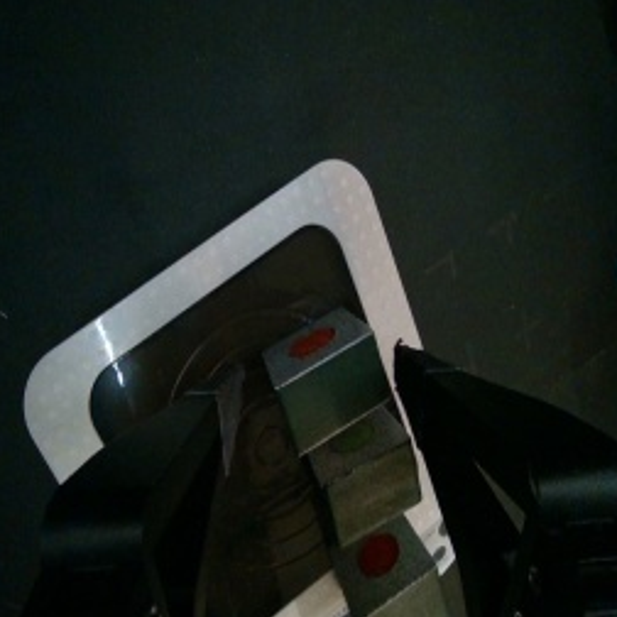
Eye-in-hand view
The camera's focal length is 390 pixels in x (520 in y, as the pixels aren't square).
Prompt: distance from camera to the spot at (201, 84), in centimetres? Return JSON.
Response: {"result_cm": 16.2}

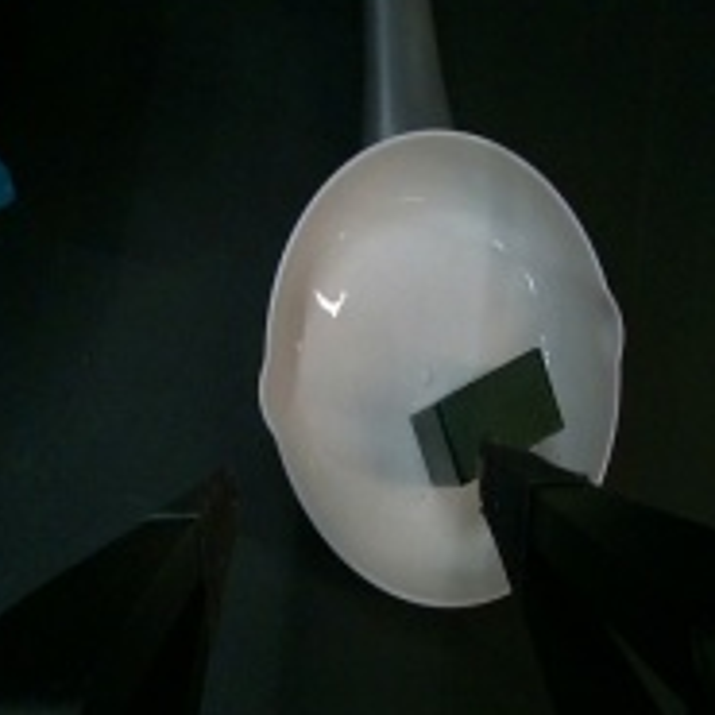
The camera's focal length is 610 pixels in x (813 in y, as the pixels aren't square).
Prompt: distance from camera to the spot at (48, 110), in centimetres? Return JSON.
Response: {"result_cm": 27.2}

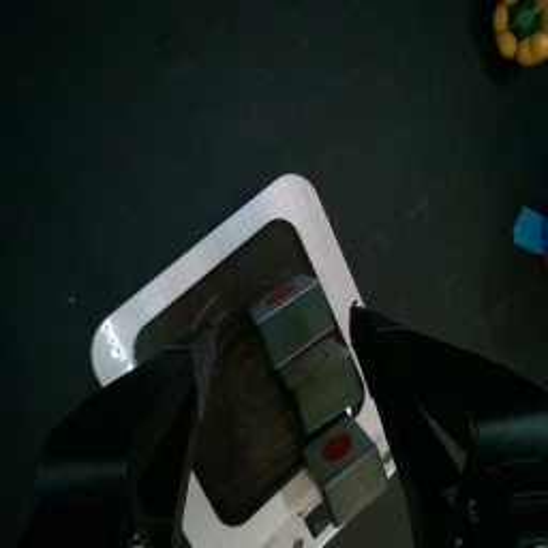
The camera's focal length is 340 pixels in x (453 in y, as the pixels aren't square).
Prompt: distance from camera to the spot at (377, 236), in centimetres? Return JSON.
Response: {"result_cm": 25.0}

